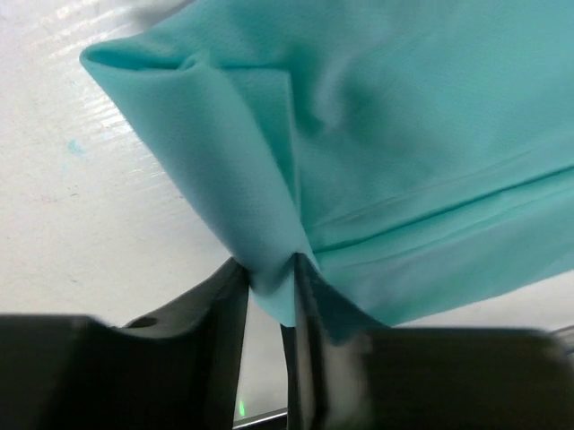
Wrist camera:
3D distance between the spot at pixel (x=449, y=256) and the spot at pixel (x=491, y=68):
106 millimetres
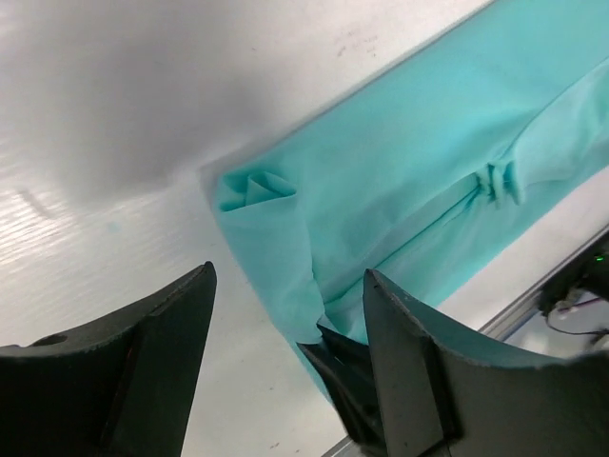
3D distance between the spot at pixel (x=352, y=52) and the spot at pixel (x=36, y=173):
160 millimetres
